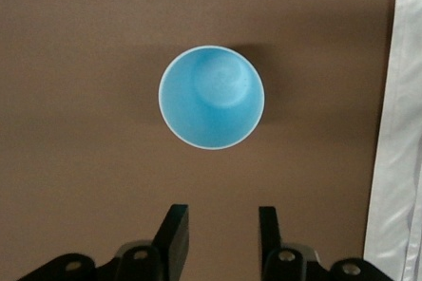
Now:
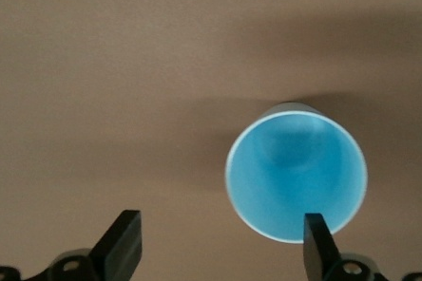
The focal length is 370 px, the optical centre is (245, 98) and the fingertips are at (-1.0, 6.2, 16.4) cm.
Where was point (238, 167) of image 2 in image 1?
[169, 89]
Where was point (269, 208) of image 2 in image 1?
[195, 127]
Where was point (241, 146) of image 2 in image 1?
[173, 71]
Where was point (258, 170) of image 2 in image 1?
[187, 95]
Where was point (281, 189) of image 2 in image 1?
[205, 115]
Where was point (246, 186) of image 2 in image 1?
[177, 106]
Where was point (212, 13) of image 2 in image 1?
out of view
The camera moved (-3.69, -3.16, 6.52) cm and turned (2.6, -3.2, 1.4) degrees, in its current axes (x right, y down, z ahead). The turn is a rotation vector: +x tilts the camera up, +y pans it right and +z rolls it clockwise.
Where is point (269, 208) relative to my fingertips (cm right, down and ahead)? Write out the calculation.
Match in image 1: (195, 127)
Lens distortion: small
With the camera's turn undone = (195, 127) rotated by (-2.6, 3.2, -1.4) degrees = (217, 145)
Parallax in y = 145 - 208 = -63 px
Pixels from centre = 145 - 98 = 47 px
Depth = (focal length · move down - pixels from centre · move ahead) / parallax = (370 · (-3.16) - 47 · 6.52) / (-63) = (-1169.2 - 306.44) / (-63) = -1475.64 / (-63) = 23.4 cm
Right of the camera = (x - centre x) · depth / focal length = (269 - 245) · 23.4 / 370 = 1.5 cm
Down from the camera = (y - centre y) · depth / focal length = (208 - 98) · 23.4 / 370 = 7.0 cm
From the fingertips = (right, down, depth) - fingertips = (1.5, 7.0, 23.4) - (-1.0, 6.2, 16.4) = (2.5, 0.8, 7.0) cm
Would the fingertips close on that exact spot? no
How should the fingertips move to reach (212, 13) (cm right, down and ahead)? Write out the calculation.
Match in image 1: out of view, so can't triangulate
Depth by eye ≈ 27.2 cm
Right of the camera = (x - centre x) · depth / focal length = (212 - 245) · 27.2 / 370 = -2.4 cm
Down from the camera = (y - centre y) · depth / focal length = (13 - 98) · 27.2 / 370 = -6.2 cm
From the fingertips = (right, down, depth) - fingertips = (-2.4, -6.2, 27.2) - (-1.0, 6.2, 16.4) = (-1.4, -12.4, 10.8) cm
Would the fingertips close on that exact spot? no
